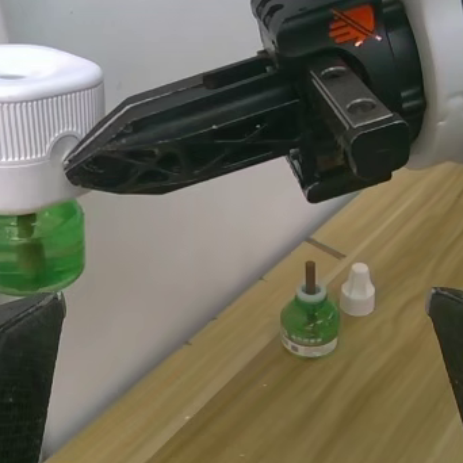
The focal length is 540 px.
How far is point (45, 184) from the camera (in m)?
0.166
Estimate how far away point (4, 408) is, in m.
0.072
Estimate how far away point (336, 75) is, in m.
0.144
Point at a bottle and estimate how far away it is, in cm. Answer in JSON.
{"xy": [310, 317], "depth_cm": 41.6}
